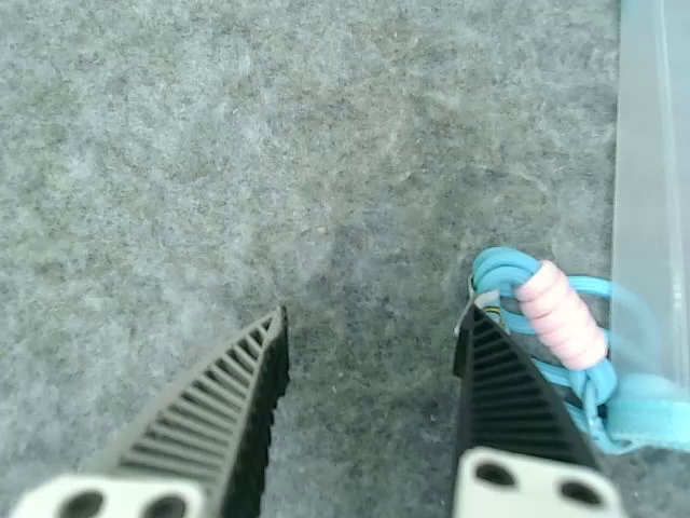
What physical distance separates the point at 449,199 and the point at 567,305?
0.05m

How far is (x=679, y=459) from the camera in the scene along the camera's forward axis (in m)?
0.14

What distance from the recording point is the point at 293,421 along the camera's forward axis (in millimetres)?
139

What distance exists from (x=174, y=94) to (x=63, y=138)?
0.129 ft

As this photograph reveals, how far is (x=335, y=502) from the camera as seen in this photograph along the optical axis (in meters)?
0.13

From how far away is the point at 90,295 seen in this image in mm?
148

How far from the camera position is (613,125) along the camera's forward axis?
0.17 metres

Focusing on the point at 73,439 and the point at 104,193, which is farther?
the point at 104,193

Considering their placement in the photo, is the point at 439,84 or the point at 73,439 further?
the point at 439,84

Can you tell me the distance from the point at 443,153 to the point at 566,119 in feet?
0.15

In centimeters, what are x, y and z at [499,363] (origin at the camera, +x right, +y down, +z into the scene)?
(3.4, 2.3, 10.7)

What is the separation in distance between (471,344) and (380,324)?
0.127 ft

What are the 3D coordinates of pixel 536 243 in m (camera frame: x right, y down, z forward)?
(0.063, -0.005, 0.158)

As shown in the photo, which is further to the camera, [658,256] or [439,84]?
[439,84]

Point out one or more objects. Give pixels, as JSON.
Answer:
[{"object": "beaded cord", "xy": [560, 312]}]

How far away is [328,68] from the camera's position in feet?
0.58

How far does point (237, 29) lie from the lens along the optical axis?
18.0 centimetres

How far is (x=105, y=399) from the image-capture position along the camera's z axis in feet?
0.46
